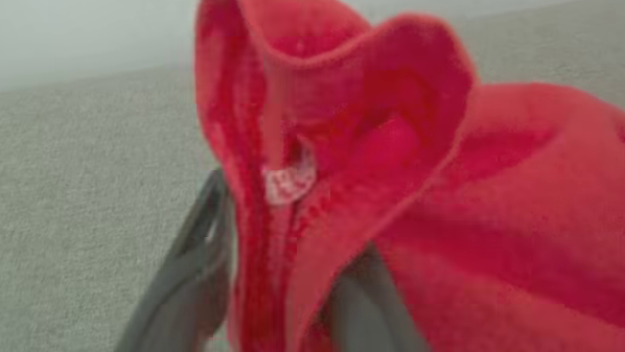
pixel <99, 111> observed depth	11 inches.
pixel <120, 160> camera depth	9 inches.
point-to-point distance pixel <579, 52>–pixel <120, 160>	10 inches.
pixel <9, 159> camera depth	10 inches.
